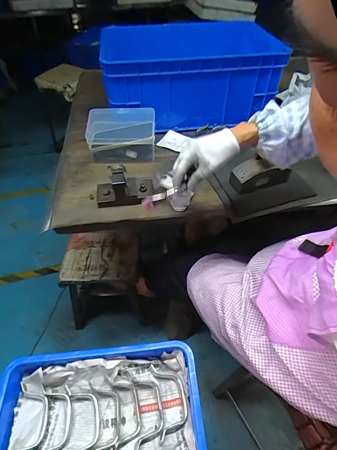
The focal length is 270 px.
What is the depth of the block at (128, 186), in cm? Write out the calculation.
Edge pixels: (96, 188), (153, 188)
Actual size ≈ 13.0 cm
Size in the image = 153 − 96 = 57 px
Depth = focal length × actual size / size in the image = 270 × 13.0 / 57 = 61.6 cm
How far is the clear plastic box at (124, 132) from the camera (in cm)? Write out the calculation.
Edge pixels: (84, 135), (154, 135)
Actual size ≈ 19.1 cm
Size in the image = 154 − 84 = 70 px
Depth = focal length × actual size / size in the image = 270 × 19.1 / 70 = 73.7 cm
